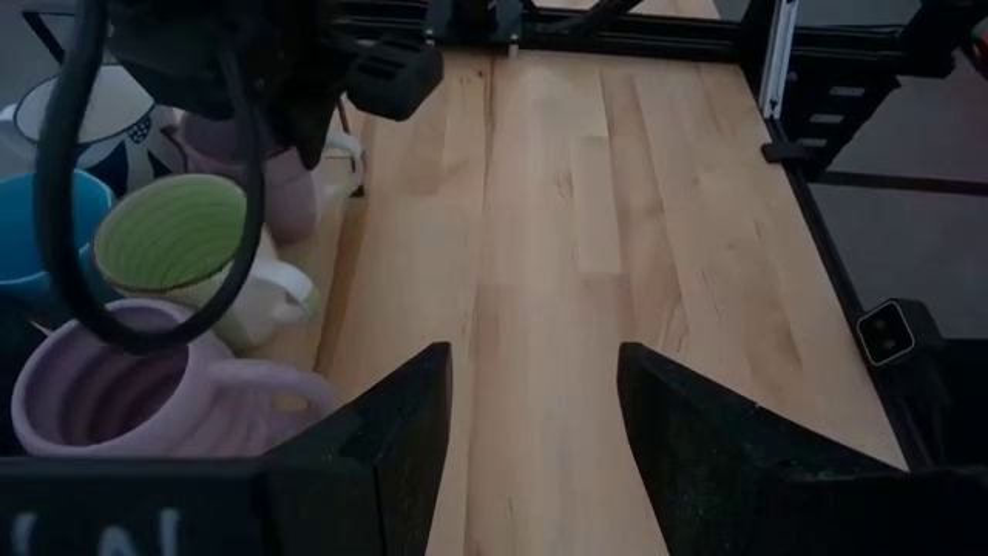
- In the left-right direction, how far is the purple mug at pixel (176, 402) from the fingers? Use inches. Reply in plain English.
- Roughly 6.1 inches left for the purple mug at pixel (176, 402).
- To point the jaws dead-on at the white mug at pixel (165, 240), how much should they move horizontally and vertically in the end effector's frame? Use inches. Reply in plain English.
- The sideways and vertical offset from the gripper's axis to the white mug at pixel (165, 240) is 8.4 inches left and 0.9 inches down.
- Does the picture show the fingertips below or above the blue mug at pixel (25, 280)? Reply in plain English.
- In the picture, the fingertips are below the blue mug at pixel (25, 280).
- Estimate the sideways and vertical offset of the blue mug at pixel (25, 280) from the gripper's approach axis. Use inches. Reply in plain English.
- In gripper coordinates, pointing the fingers straight at the blue mug at pixel (25, 280) calls for a shift of 10.4 inches left and 1.3 inches down.
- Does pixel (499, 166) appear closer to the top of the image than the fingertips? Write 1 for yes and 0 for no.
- 1.
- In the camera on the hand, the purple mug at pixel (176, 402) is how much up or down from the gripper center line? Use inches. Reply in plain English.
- Offset is 2.8 inches down.
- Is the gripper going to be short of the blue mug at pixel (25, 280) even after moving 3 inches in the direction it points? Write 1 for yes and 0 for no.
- 1
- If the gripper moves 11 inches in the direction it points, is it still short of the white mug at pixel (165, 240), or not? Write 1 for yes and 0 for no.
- 0
